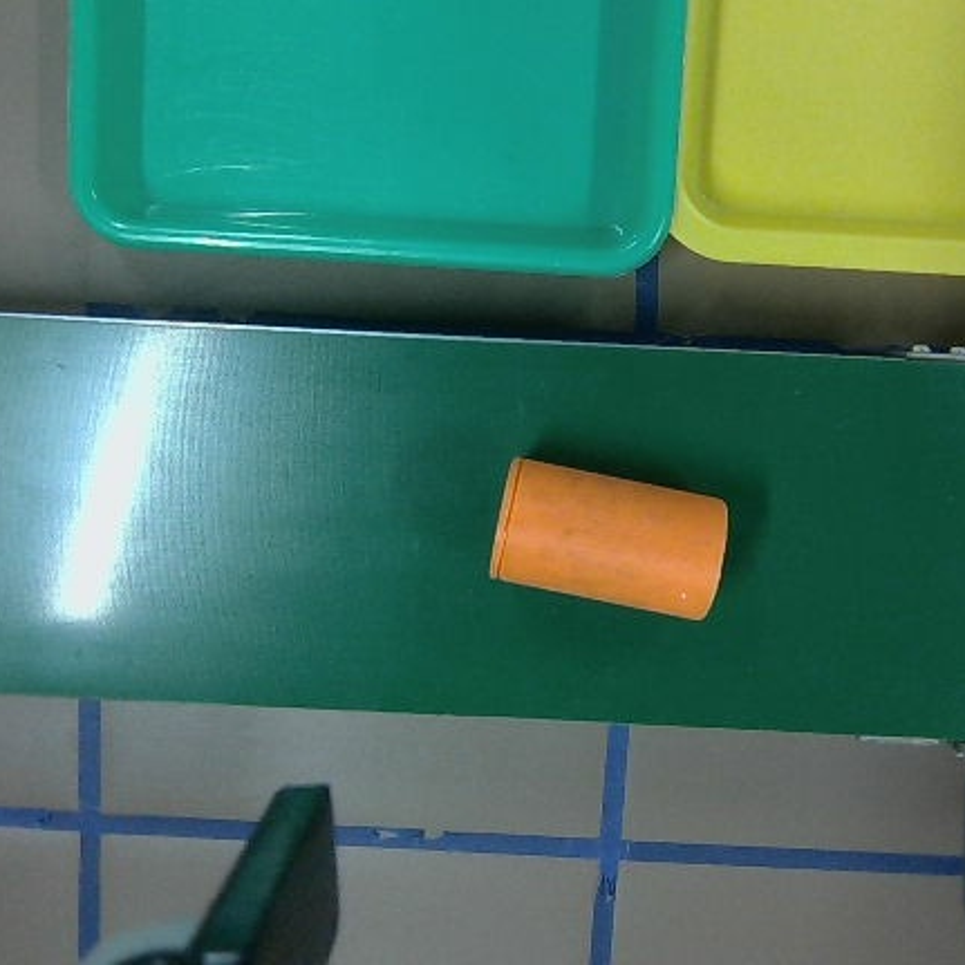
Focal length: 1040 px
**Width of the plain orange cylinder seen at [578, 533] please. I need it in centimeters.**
That'd be about 4.4 cm.

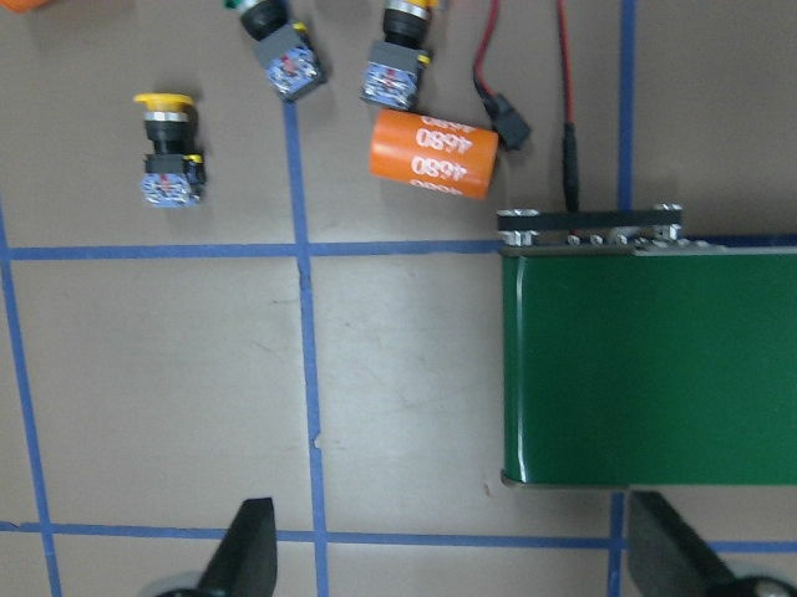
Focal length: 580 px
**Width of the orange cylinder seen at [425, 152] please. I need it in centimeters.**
That'd be about 4.4 cm.

